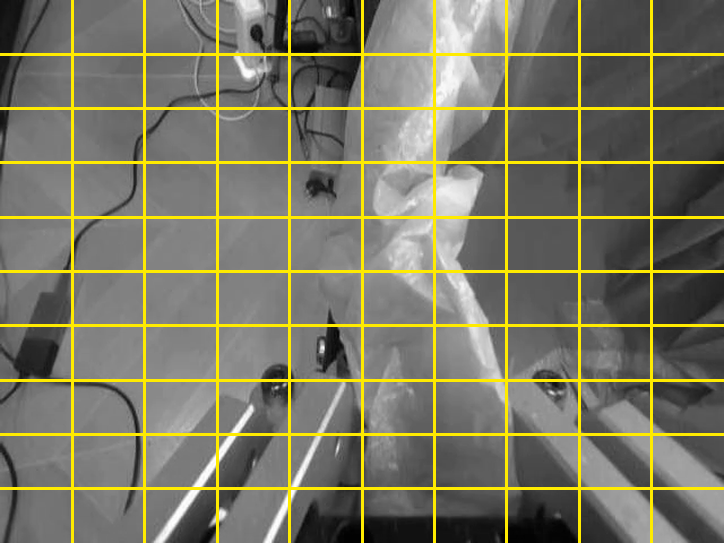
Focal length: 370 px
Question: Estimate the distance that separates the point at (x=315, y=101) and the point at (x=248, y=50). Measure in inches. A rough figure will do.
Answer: 9 inches

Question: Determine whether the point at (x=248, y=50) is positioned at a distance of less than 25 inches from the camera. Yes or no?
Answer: no

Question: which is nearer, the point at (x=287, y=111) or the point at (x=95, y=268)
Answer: the point at (x=95, y=268)

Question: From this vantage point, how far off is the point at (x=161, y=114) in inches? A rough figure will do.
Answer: 40 inches

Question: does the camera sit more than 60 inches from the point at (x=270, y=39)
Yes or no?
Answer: no

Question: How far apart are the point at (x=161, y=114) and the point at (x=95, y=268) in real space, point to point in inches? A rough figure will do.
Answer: 15 inches

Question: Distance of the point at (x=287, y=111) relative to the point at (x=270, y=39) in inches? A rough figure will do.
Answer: 7 inches

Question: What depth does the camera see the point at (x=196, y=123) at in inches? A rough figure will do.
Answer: 41 inches

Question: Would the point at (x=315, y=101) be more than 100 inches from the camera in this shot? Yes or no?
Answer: no

